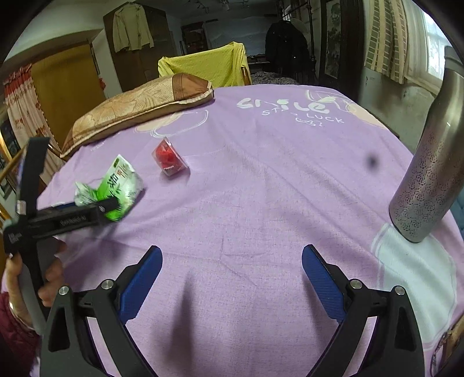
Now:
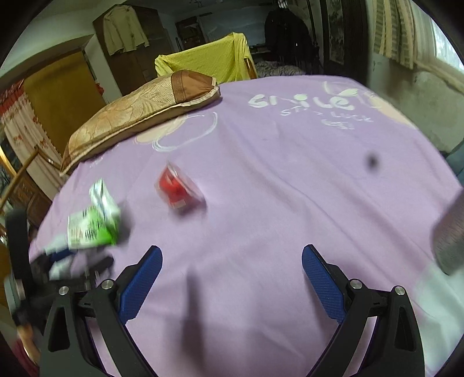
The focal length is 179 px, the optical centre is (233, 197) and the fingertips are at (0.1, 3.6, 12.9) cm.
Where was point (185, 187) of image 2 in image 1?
[176, 154]
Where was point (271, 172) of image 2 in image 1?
[244, 152]
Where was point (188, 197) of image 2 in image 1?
[177, 164]
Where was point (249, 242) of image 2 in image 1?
[220, 195]
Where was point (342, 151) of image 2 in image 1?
[307, 140]
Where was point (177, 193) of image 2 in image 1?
[169, 160]
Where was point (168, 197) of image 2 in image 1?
[161, 162]
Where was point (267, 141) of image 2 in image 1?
[245, 132]
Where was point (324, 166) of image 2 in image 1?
[289, 149]
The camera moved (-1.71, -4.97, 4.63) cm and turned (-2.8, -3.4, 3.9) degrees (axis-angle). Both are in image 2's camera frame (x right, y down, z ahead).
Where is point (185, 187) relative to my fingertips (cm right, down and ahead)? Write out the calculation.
In image 1: (176, 154)
Lens distortion: small
Corrected for the turn = (176, 154) rotated by (2.8, 3.4, -3.9) degrees = (184, 149)
Shift in y = 149 - 187 = -38 px
Pixels from centre = 149 - 197 = -48 px
Depth = (focal length * move down - pixels from centre * move ahead) / shift = (179 * (-4.97) - (-48) * 4.63) / (-38) = (-889.63 - (-222.24)) / (-38) = -667.39 / (-38) = 17.6 cm
Right of the camera = (x - centre x) * depth / focal length = (185 - 233) * 17.6 / 179 = -4.7 cm
Down from the camera = (y - centre y) * depth / focal length = (187 - 197) * 17.6 / 179 = -1.0 cm
From the fingertips = (right, down, depth) - fingertips = (-4.7, -1.0, 17.6) - (0.1, 3.6, 12.9) = (-4.8, -4.6, 4.7) cm
Between the fingers? no
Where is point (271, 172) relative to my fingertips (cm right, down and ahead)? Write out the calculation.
In image 1: (244, 152)
Lens distortion: small
Corrected for the turn = (244, 152) rotated by (2.8, 3.4, -3.9) degrees = (251, 141)
Shift in y = 141 - 172 = -31 px
Pixels from centre = 141 - 197 = -56 px
Depth = (focal length * move down - pixels from centre * move ahead) / shift = (179 * (-4.97) - (-56) * 4.63) / (-31) = (-889.63 - (-259.28)) / (-31) = -630.35 / (-31) = 20.3 cm
Right of the camera: about 4.5 cm
Down from the camera: about -2.9 cm
From the fingertips = (right, down, depth) - fingertips = (4.5, -2.9, 20.3) - (0.1, 3.6, 12.9) = (4.4, -6.5, 7.4) cm
Between the fingers? no
